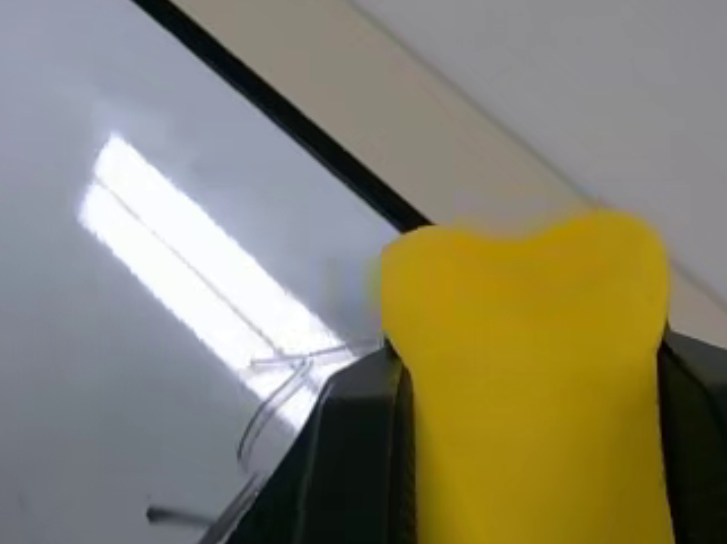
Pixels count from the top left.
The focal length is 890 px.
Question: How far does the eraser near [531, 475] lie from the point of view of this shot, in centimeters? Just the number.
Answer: 8.7

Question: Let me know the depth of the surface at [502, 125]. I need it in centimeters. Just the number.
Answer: 13.7

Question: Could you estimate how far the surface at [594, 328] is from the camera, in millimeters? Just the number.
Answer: 94

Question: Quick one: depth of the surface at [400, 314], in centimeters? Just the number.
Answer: 9.8

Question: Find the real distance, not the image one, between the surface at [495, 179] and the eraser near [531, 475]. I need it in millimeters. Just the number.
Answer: 57

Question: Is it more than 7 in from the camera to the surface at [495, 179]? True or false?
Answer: false

